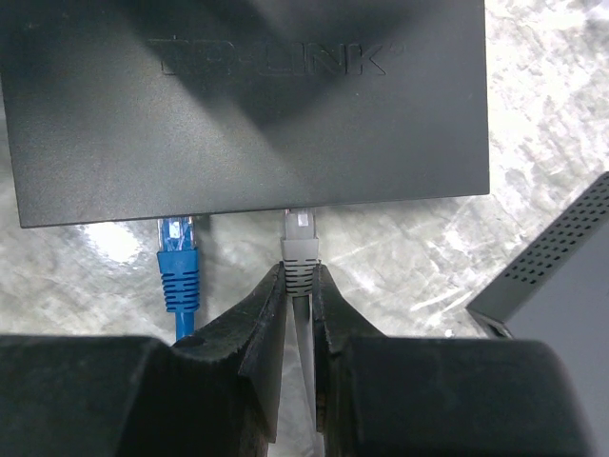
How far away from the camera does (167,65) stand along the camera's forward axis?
0.11m

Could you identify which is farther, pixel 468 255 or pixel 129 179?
pixel 468 255

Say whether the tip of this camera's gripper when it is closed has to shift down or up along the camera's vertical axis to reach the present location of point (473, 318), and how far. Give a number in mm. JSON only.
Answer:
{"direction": "down", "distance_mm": 24}

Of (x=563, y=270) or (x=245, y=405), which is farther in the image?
(x=563, y=270)

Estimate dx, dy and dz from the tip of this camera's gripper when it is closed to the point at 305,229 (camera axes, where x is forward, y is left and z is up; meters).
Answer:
(-0.013, -0.003, 0.017)

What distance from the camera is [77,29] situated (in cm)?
10.9

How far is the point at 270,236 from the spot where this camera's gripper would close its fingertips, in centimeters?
1.8

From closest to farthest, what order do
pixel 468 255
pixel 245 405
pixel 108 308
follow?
pixel 245 405
pixel 108 308
pixel 468 255

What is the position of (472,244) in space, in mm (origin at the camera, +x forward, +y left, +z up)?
(170, -73, -8)

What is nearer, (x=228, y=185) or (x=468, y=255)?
(x=228, y=185)

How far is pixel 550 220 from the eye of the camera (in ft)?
0.59

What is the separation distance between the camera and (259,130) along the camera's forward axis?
0.395 feet

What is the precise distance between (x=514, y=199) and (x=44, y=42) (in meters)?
0.19

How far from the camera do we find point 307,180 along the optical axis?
4.96 inches

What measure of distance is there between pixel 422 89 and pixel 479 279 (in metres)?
0.09

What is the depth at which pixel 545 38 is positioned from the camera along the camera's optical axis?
0.561 feet

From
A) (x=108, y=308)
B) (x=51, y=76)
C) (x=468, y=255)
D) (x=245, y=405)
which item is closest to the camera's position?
(x=245, y=405)

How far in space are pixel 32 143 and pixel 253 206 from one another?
6.7 centimetres

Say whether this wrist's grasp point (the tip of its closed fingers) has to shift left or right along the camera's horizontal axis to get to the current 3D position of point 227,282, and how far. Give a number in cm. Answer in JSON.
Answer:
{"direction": "left", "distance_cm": 2.8}

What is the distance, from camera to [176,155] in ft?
0.38

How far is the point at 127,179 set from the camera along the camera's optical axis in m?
0.12

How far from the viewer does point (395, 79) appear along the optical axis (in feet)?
0.42

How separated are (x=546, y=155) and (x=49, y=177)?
0.20m

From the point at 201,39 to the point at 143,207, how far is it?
2.16 inches

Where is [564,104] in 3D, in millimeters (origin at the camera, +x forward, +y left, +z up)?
(176, -120, 58)

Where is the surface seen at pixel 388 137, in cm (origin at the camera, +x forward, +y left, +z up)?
(13.0, -2.7, 3.1)

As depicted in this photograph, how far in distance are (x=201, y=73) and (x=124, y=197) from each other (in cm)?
4.5
